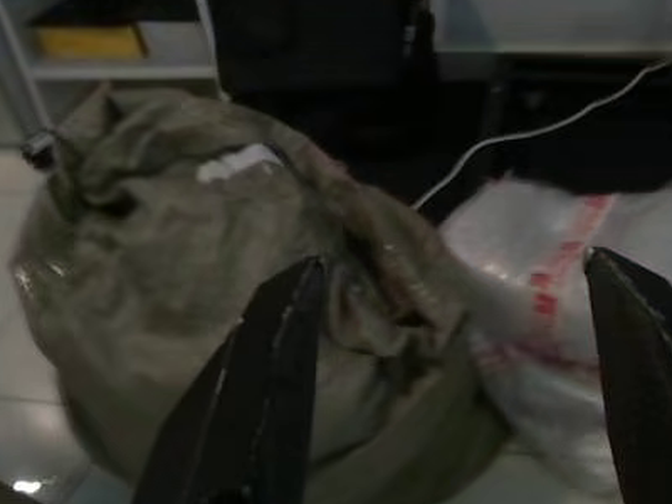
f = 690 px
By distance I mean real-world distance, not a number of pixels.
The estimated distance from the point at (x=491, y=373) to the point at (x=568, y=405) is 11 cm.
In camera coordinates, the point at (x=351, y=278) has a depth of 76 cm.
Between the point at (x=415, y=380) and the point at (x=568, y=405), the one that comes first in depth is the point at (x=415, y=380).
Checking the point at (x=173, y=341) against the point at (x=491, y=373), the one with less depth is the point at (x=173, y=341).
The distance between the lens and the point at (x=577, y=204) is 98 cm.
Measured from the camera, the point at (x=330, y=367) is 70 cm away.
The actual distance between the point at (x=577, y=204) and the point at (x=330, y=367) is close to 49 cm.
